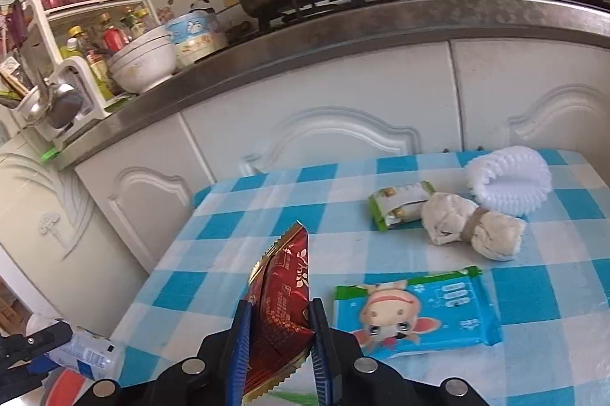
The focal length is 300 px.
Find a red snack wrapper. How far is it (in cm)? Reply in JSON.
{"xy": [280, 336], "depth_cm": 10.5}
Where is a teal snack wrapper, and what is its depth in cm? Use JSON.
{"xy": [428, 312], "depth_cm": 18.8}
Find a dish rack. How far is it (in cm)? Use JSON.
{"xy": [73, 69], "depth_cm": 42.3}
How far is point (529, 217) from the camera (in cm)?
22.5
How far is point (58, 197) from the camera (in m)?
0.64
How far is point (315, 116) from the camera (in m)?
0.39
